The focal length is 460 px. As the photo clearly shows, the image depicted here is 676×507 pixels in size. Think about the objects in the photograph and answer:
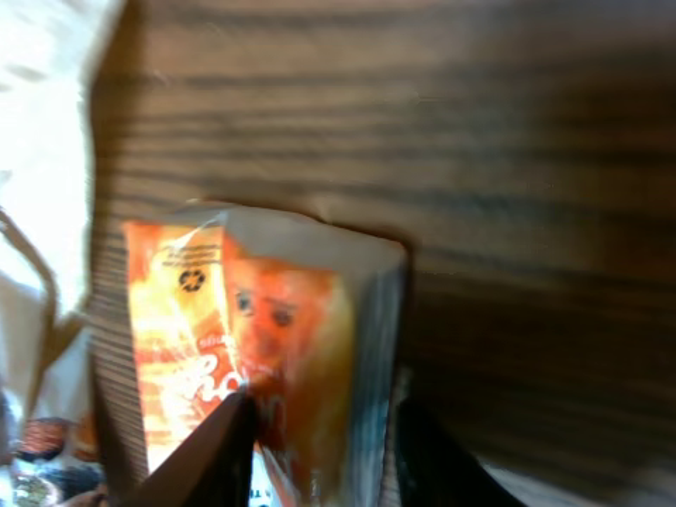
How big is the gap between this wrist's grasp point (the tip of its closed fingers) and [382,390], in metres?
0.014

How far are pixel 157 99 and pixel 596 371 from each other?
0.108 metres

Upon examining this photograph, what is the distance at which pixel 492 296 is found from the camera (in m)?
0.083

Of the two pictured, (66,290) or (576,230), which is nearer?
(576,230)

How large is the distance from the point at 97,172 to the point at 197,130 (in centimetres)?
4.0

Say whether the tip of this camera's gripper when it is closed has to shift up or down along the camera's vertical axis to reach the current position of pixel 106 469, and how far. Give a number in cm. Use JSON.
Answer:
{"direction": "down", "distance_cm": 4.4}

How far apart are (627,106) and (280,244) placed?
5.9 cm

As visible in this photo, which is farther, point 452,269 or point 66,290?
point 66,290

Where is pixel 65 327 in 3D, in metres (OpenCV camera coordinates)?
(-0.086, 0.023, 0.142)

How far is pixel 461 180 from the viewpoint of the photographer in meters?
0.080

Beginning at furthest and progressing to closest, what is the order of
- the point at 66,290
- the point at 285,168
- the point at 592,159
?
the point at 66,290 > the point at 285,168 > the point at 592,159

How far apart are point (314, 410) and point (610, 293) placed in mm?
53

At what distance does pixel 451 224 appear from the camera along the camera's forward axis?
0.273ft

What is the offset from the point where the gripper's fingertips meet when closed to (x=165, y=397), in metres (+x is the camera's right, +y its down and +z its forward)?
(-0.035, -0.003, 0.003)

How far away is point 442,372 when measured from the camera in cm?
9.2

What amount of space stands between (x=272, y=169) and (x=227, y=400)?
0.157 feet

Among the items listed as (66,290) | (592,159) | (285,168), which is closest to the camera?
(592,159)

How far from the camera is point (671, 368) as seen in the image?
2.89 inches

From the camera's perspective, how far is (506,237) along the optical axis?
79mm

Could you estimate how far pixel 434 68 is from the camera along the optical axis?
3.05 inches

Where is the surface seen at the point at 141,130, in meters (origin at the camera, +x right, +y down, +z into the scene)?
(-0.049, -0.031, 0.112)

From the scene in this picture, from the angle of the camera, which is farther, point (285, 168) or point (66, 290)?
point (66, 290)

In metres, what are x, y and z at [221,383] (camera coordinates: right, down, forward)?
(-0.023, 0.026, 0.090)

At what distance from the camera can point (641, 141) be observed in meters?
0.067

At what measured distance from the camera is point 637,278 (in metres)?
0.072

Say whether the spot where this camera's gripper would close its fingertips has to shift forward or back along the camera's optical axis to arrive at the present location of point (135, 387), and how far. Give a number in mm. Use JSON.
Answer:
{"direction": "forward", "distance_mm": 48}

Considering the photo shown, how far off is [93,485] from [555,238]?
0.155 m
